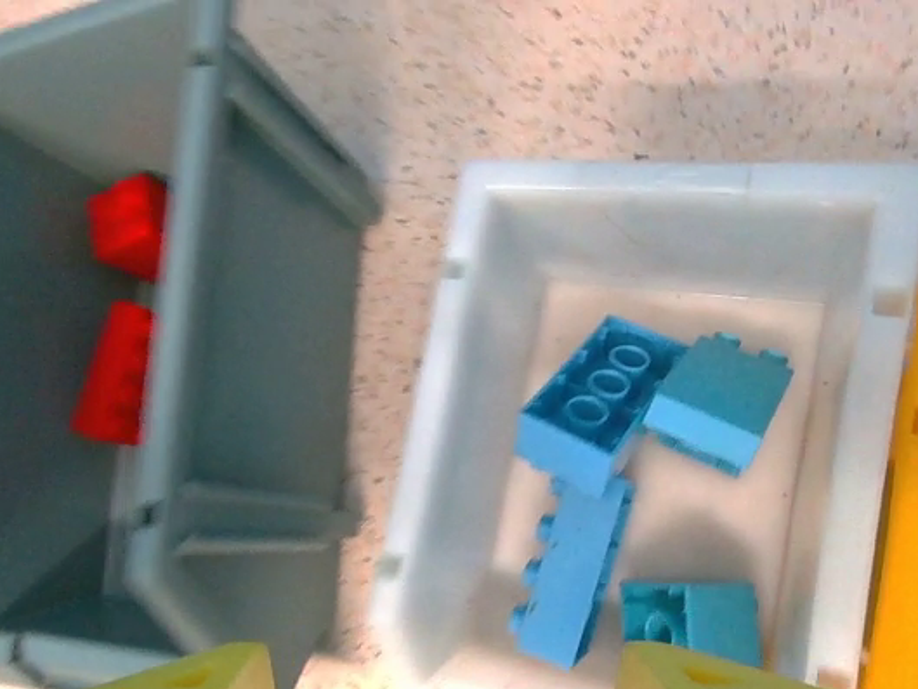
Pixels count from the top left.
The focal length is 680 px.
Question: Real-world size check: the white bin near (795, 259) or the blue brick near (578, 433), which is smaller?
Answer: blue brick

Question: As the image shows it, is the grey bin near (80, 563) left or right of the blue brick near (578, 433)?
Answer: left

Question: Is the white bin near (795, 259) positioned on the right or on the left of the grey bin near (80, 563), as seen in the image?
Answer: right

